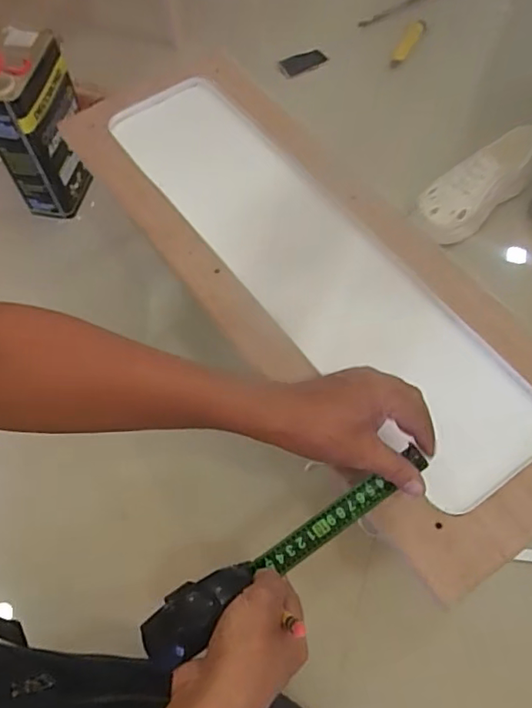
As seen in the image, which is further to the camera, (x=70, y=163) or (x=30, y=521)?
(x=70, y=163)

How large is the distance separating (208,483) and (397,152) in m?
0.909

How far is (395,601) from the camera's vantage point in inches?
26.95

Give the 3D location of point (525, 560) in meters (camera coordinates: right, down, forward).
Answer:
(0.332, 0.265, 0.698)

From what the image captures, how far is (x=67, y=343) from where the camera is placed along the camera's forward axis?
0.343 m

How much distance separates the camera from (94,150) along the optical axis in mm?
679

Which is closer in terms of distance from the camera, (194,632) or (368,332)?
(194,632)

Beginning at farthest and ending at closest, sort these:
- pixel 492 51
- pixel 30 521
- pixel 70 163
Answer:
pixel 492 51 > pixel 70 163 > pixel 30 521

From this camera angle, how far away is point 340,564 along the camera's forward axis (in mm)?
714

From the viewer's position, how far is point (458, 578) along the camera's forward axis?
1.408 ft

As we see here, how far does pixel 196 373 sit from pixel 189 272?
23.4 centimetres

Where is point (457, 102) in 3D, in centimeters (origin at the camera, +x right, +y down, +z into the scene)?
(42.7, -56.1, 127.1)

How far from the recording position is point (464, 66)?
127.3cm

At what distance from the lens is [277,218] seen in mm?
686

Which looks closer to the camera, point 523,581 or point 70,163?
point 523,581

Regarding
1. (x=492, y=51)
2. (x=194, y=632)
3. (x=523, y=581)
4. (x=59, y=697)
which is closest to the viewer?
(x=194, y=632)

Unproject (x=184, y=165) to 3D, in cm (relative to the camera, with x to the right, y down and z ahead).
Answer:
(-10.6, -24.3, 72.7)

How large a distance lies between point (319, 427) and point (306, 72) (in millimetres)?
1015

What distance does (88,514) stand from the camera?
2.590 feet

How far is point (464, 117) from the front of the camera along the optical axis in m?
1.281

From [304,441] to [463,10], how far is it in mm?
1266

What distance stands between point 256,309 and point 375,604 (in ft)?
1.351

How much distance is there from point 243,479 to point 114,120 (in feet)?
1.634
